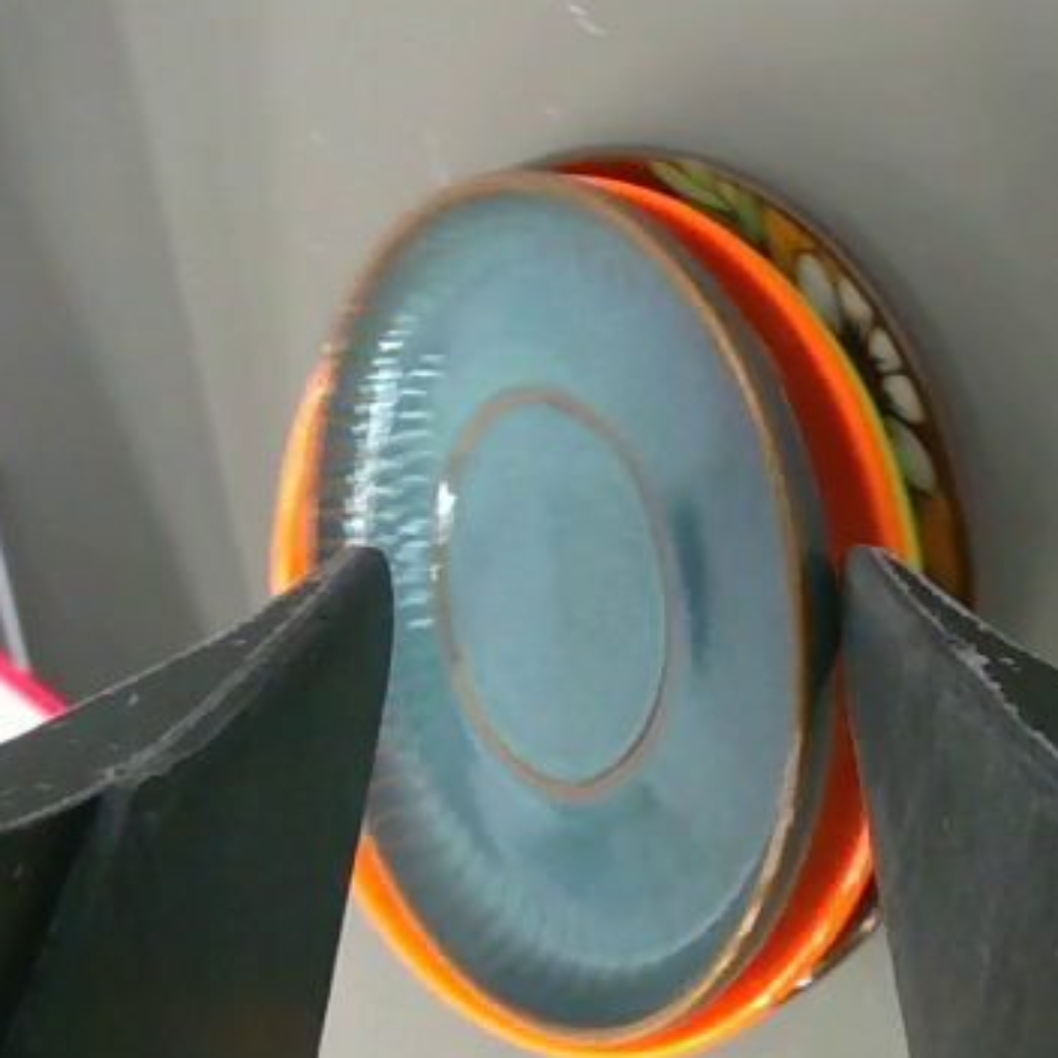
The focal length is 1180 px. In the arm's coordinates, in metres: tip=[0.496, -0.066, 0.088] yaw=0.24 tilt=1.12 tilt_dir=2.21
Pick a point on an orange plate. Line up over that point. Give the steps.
Orange plate: at (819, 386)
Going straight down, the gripper lands at: (755, 568)
Gap right in the picture ~ 0.012 m
Gap up in the picture ~ 0.026 m
Picture right, in the arm's axes = (cos(yaw), sin(yaw)) = (cos(0.24), sin(0.24)) = (0.971, 0.238)
Picture up, in the arm's axes = (-sin(yaw), cos(yaw)) = (-0.238, 0.971)
Move = gap right * picture right + gap up * picture up = 0.012 * (0.971, 0.238) + 0.026 * (-0.238, 0.971) = (0.005, 0.028) m
Target = tip + move = (0.496, -0.066) + (0.005, 0.028) = (0.501, -0.038) m
Distance to move = sqrt(0.005**2 + 0.028**2) = 0.028 m
Lined up before the move (within 0.02 m)? 0.028 >= 0.02, so no
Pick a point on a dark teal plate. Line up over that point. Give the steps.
Dark teal plate: at (560, 434)
Going straight down, the gripper lands at: (755, 568)
Gap right in the picture ~ -0.045 m
Gap up in the picture ~ 0.022 m
Picture right, in the arm's axes = (cos(yaw), sin(yaw)) = (cos(0.24), sin(0.24)) = (0.971, 0.238)
Picture up, in the arm's axes = (-sin(yaw), cos(yaw)) = (-0.238, 0.971)
Move = gap right * picture right + gap up * picture up = -0.045 * (0.971, 0.238) + 0.022 * (-0.238, 0.971) = (-0.049, 0.011) m
Target = tip + move = (0.496, -0.066) + (-0.049, 0.011) = (0.447, -0.055) m
Distance to move = sqrt((-0.049)**2 + 0.011**2) = 0.050 m
Lined up before the move (within 0.02 m)? 0.050 >= 0.02, so no
